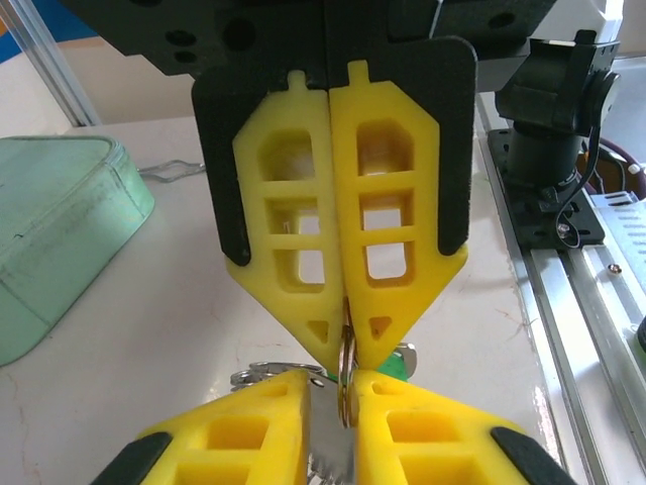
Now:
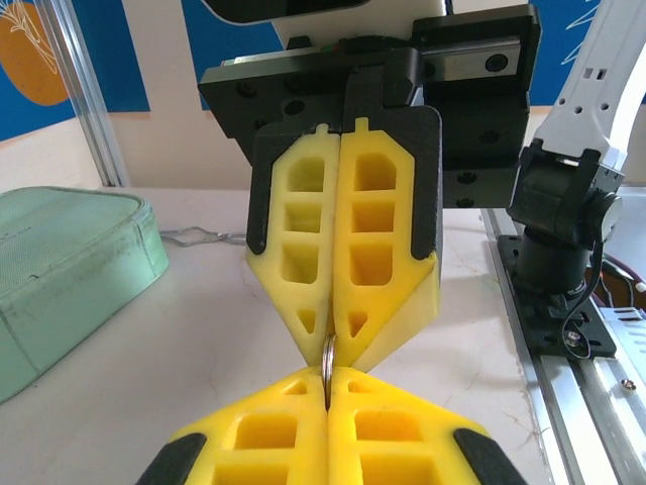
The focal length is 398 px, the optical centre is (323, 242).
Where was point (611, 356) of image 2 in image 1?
[599, 243]
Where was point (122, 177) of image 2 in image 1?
[90, 114]
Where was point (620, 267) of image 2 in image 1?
[613, 149]
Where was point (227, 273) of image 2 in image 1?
hidden
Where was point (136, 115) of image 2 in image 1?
[89, 42]
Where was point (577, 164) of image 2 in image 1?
[569, 43]
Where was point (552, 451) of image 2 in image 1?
[540, 338]
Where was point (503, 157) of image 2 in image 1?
moved
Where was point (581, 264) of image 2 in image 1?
[573, 152]
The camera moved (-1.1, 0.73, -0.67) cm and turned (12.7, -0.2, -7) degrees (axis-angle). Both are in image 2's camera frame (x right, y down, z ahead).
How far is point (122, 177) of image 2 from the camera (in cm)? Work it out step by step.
In image 1: (90, 114)
Lens distortion: small
Without the rotation = (90, 114) rotated by (-12.7, 0.2, 7) degrees = (115, 181)
Disparity in x = 115 - 122 = -7 px, too small to triangulate
Estimated depth ≈ 84.3 cm
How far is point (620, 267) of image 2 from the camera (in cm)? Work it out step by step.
In image 1: (613, 149)
Lens distortion: small
Without the rotation = (613, 149) rotated by (-12.7, 0.2, 7) degrees = (614, 274)
Disparity in y = 274 - 267 = 7 px, too small to triangulate
Estimated depth ≈ 43.2 cm
